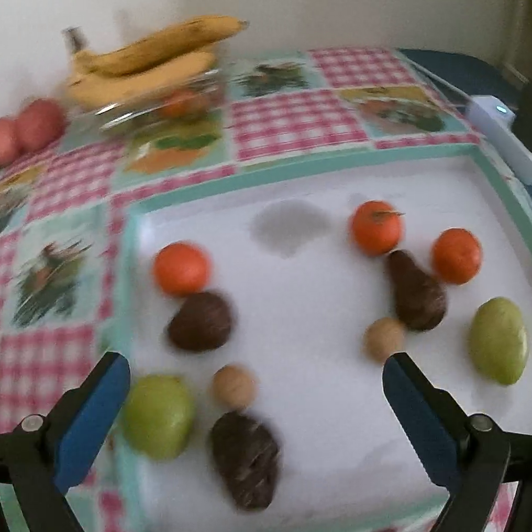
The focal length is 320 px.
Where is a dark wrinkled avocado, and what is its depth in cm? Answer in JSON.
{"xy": [419, 295], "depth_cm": 15.9}
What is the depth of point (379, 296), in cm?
19.4
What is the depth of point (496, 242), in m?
0.197
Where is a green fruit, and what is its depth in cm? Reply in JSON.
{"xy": [498, 344], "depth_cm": 13.6}
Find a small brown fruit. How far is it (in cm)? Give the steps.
Location: (233, 382)
Edges: (213, 379), (256, 394)
Size in the image = sqrt((256 - 213)^2 + (394 - 379)^2) = 46 px
True size: about 2.4 cm
Distance from the camera = focal length * true size / size in the image = 320 * 2.4 / 46 = 16.7 cm
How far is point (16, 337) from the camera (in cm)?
22.2
